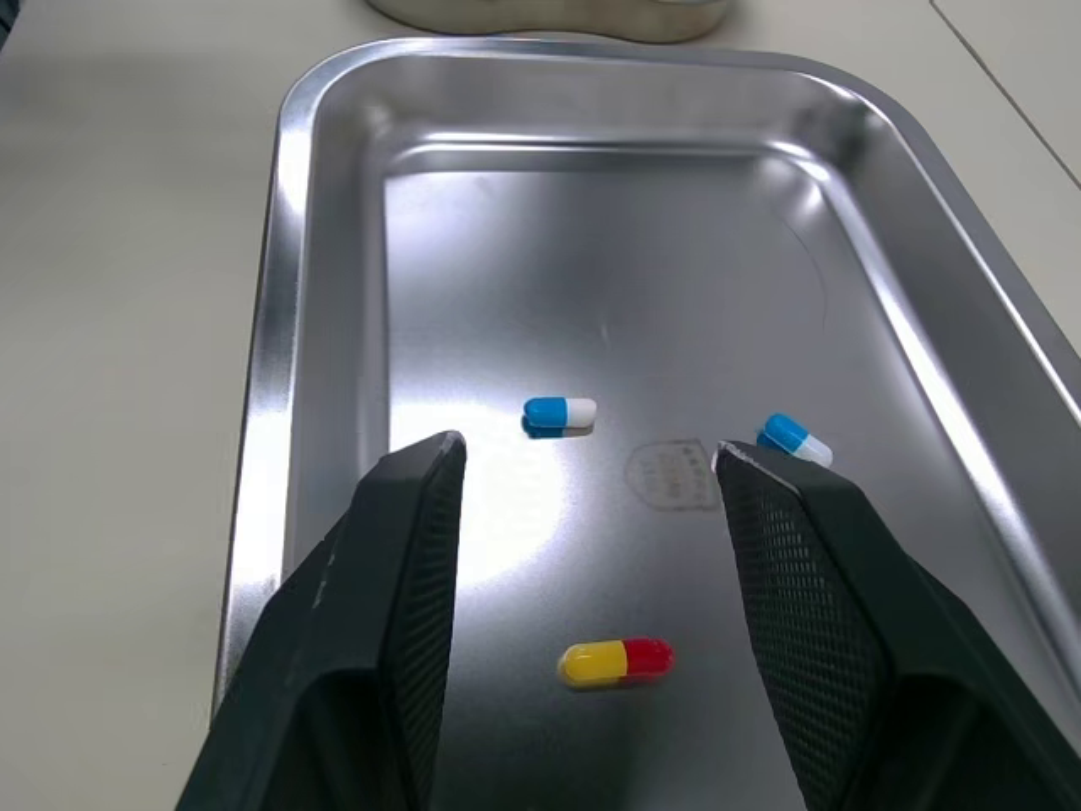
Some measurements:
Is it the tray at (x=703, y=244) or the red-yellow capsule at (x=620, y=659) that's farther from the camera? Of the tray at (x=703, y=244) and the red-yellow capsule at (x=620, y=659), the more distant from the viewpoint is the tray.
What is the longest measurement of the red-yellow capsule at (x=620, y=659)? The estimated length of the red-yellow capsule at (x=620, y=659) is 2.4 centimetres.
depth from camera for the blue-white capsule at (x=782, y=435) The range from the camera to the blue-white capsule at (x=782, y=435) is 16.8 centimetres.
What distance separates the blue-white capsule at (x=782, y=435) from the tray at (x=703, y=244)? The Euclidean distance from the blue-white capsule at (x=782, y=435) to the tray at (x=703, y=244) measures 7.4 centimetres.
